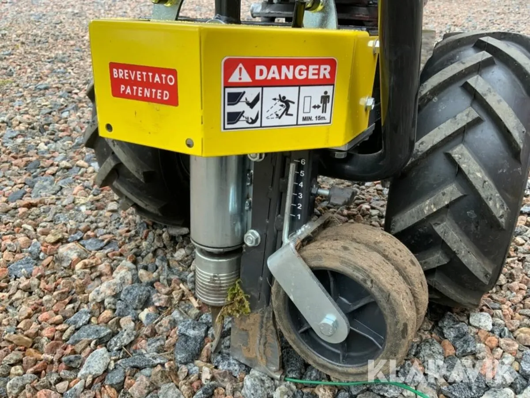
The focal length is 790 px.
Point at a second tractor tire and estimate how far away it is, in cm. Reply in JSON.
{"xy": [141, 175], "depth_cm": 112.1}
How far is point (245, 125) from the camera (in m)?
0.79
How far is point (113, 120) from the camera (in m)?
0.82
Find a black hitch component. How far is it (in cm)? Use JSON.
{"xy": [254, 259], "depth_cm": 98.2}
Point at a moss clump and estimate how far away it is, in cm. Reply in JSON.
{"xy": [235, 303], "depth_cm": 100.7}
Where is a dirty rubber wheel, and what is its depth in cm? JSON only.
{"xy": [359, 304], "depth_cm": 90.6}
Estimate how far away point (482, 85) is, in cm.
96.7
